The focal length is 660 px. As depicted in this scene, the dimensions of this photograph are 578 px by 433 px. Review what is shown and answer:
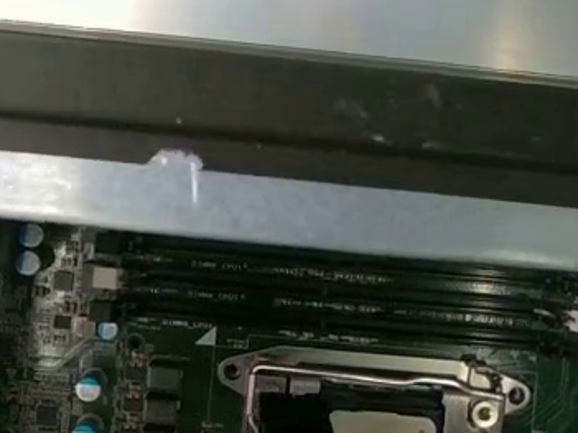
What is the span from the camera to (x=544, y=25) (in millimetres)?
241

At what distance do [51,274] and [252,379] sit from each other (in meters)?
0.07

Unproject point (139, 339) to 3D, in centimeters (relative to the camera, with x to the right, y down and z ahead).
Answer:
(-4.9, 4.0, 21.3)

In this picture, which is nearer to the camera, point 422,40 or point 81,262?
point 81,262

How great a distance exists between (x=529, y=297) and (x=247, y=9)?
0.454 ft

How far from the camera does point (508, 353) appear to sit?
22.3 cm

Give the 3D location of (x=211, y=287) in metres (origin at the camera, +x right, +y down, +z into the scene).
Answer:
(-0.025, 0.023, 0.213)

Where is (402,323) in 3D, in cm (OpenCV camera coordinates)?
(3.7, 3.5, 21.9)

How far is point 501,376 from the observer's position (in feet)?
0.73

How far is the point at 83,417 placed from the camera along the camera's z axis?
211 mm

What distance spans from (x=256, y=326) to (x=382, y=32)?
11.5 centimetres

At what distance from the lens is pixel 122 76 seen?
0.07 meters

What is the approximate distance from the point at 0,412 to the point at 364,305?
0.12m

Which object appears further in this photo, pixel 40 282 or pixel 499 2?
pixel 499 2

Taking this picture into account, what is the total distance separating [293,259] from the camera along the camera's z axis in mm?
214

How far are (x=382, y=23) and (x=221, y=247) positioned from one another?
10.1 centimetres

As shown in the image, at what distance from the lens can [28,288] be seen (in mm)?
209

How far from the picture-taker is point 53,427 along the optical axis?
0.21 metres

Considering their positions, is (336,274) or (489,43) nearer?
(336,274)

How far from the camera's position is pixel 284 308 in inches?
8.49

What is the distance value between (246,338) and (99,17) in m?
0.12
